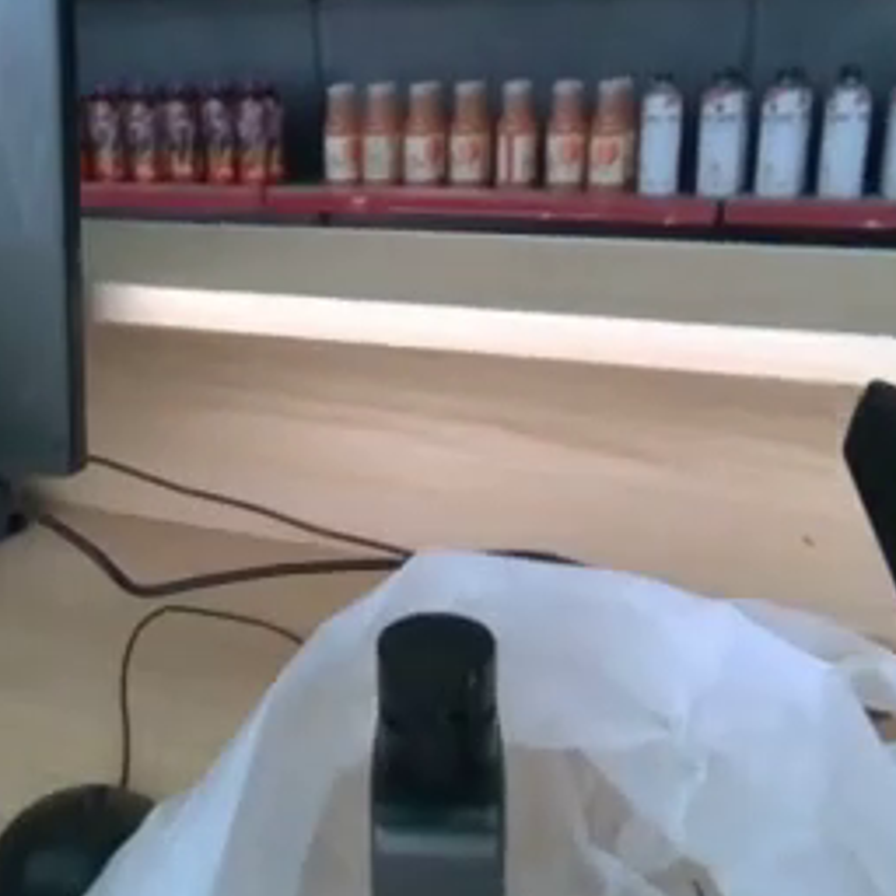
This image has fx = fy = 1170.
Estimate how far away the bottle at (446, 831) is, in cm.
29.7
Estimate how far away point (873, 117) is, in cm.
176.1
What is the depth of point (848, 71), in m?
1.75
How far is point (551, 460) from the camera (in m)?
0.57
